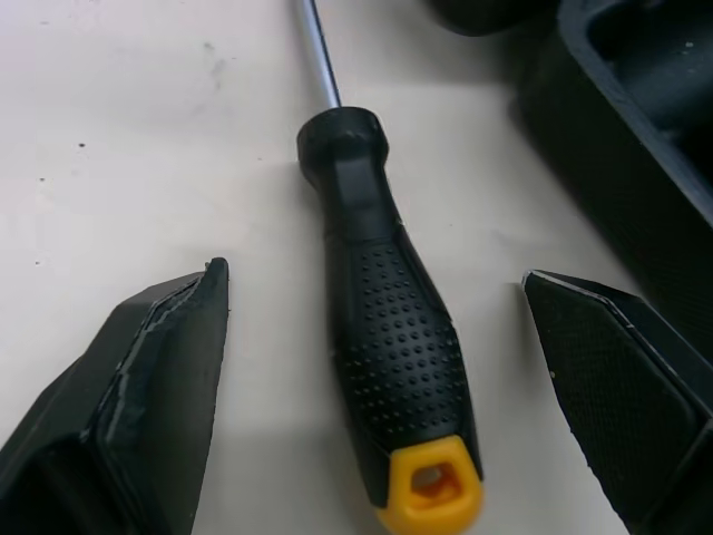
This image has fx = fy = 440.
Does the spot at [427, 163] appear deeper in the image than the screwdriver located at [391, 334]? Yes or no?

yes

